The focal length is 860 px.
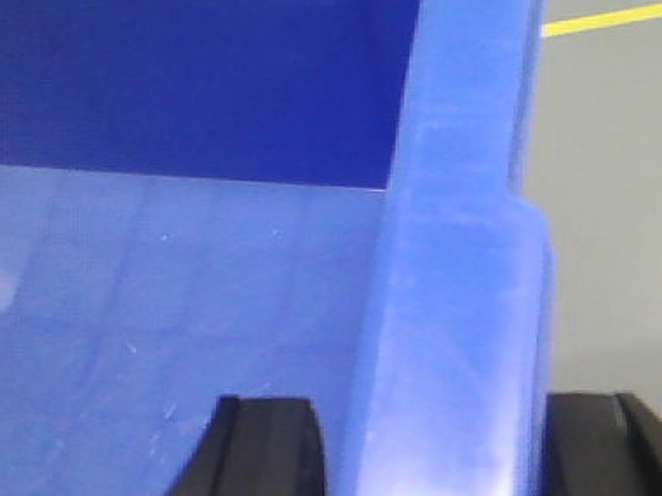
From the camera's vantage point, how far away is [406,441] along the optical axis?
10.2 cm

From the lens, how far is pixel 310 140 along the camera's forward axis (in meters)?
0.29

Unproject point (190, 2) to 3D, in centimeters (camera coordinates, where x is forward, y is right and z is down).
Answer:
(24.8, -3.9, -7.0)

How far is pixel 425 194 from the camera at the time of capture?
0.353ft

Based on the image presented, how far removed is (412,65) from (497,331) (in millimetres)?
44

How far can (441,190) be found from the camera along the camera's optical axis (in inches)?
4.28

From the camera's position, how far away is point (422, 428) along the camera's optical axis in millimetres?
103

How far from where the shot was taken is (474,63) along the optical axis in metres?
0.12

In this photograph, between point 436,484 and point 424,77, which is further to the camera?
point 424,77

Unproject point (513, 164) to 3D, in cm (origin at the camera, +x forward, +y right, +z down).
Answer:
(11.9, 2.6, -1.2)

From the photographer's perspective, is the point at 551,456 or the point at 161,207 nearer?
the point at 551,456

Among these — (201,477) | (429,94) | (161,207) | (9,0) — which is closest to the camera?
(201,477)

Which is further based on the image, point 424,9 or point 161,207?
point 161,207

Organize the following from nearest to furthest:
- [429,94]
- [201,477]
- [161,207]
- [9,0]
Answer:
[201,477]
[429,94]
[9,0]
[161,207]

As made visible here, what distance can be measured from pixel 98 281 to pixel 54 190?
52 mm

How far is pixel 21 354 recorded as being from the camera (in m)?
0.31

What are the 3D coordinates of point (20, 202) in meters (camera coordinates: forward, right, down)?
(0.355, -0.121, -0.018)

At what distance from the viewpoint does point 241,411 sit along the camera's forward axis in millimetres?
108

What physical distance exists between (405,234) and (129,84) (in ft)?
0.60

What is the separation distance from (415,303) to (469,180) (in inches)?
0.70

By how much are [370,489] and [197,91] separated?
18.3 centimetres

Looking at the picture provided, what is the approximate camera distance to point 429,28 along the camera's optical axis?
0.13 meters

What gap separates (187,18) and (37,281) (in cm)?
13.0
